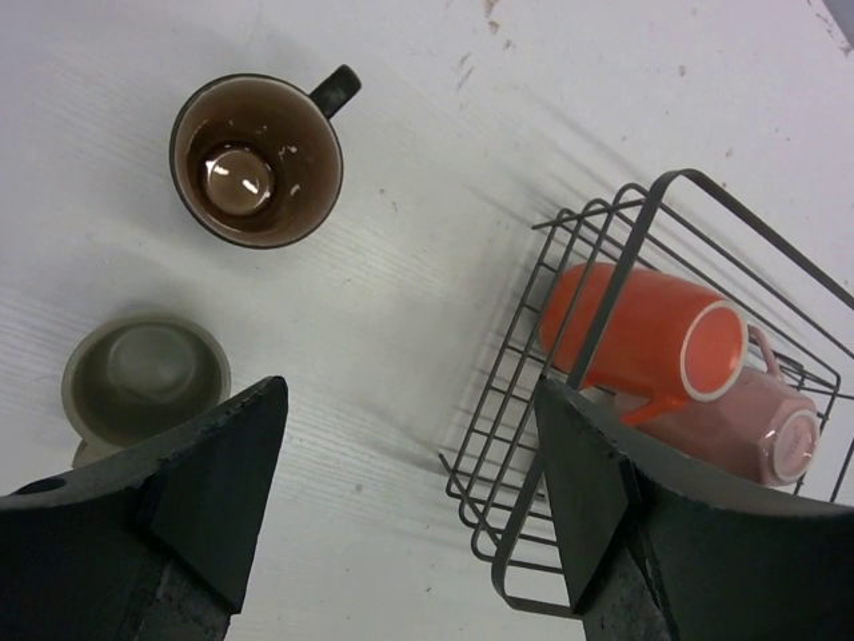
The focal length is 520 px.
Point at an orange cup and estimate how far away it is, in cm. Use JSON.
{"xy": [671, 350], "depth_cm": 27.5}
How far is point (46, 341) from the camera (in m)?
0.25
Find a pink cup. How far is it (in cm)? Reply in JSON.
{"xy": [757, 433], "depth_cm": 31.2}
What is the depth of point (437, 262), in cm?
34.1
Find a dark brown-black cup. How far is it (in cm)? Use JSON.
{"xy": [256, 160], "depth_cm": 27.6}
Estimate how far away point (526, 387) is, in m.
0.39
